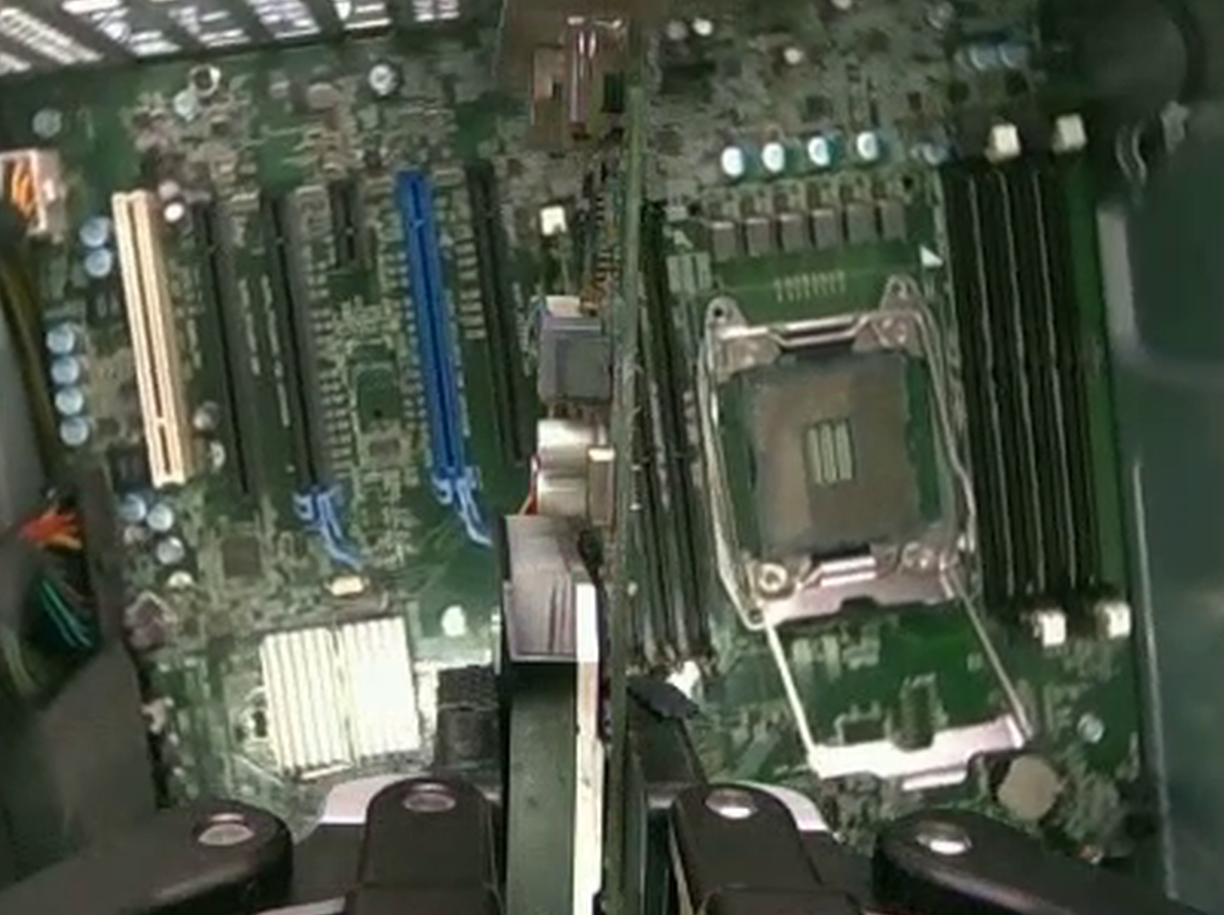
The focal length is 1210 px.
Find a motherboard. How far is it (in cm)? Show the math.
Pixel: (315, 257)
Opposite edges: (119, 500), (1104, 359)
Size in pixels = sqrt((1104 - 119)**2 + (500 - 359)**2) = 995 px
Actual size ~ 30.4 cm
Distance from the camera = focal length * actual size / size in pixels = 1210 * 30.4 / 995 = 37.0 cm
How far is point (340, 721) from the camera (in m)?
0.364
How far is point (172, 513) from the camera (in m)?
0.360
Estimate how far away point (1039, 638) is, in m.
0.360
